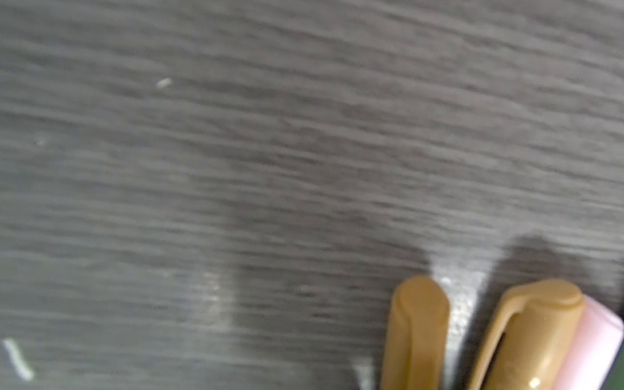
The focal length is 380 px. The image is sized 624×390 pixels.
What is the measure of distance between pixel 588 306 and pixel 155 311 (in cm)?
9.2

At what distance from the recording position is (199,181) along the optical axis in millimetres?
78

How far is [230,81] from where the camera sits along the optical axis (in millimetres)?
72

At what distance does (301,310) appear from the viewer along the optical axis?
86 millimetres

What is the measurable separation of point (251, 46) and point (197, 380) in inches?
2.69

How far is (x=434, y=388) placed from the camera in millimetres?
78

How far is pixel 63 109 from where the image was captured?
75 millimetres

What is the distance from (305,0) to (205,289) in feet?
0.183

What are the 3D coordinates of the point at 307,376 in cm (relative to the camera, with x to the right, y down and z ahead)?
(0.0, 4.0, 9.2)

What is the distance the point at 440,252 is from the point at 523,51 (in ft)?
0.135

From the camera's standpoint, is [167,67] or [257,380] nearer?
[167,67]

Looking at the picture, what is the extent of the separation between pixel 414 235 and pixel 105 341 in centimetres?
6.7

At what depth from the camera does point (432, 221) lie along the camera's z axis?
0.255 ft

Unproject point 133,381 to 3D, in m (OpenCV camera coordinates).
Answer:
(-0.037, 0.038, 0.094)

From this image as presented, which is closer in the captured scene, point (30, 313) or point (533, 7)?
point (533, 7)

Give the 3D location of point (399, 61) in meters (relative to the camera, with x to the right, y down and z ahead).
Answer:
(0.016, -0.023, 0.068)

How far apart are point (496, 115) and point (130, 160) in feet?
0.223

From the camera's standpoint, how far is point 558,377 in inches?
3.01

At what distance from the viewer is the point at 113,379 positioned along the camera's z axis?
0.094 m

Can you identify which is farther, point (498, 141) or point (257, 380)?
point (257, 380)

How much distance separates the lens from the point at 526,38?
0.213 ft
